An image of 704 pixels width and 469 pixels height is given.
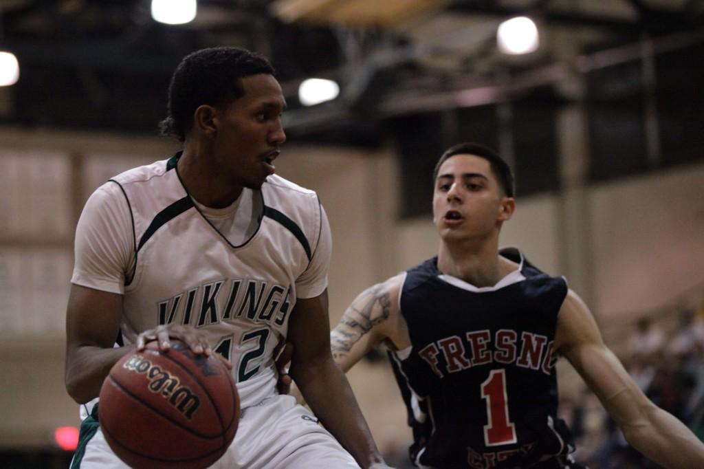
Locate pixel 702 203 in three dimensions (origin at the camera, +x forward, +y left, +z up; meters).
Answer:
(15.08, -5.09, 0.44)

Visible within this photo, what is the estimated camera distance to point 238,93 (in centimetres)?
331

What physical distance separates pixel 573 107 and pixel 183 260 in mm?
14463

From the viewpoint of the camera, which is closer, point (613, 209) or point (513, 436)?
point (513, 436)

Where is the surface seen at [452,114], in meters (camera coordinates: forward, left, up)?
(18.89, -1.82, 2.18)

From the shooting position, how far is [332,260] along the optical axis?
20703 millimetres

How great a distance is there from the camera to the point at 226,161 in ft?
10.9

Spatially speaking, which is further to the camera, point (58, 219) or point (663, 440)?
point (58, 219)

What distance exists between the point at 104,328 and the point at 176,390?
0.44m

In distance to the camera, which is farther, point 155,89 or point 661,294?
point 155,89

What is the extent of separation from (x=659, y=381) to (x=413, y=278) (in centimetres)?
694

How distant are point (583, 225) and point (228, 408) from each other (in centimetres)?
1453

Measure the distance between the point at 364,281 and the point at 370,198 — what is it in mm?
1621

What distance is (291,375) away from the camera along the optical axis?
3.71 m

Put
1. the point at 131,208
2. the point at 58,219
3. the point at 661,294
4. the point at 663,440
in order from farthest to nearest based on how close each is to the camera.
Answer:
the point at 58,219, the point at 661,294, the point at 663,440, the point at 131,208

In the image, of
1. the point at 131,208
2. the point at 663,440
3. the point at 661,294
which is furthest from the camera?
the point at 661,294

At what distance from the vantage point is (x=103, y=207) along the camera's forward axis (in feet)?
10.6

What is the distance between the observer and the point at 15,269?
59.1 feet

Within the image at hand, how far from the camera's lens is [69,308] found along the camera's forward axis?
3.17 meters

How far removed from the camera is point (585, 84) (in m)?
16.9

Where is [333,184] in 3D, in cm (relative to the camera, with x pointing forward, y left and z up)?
(2069, 36, 99)

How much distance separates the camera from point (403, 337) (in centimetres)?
470

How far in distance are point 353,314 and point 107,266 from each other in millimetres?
1716
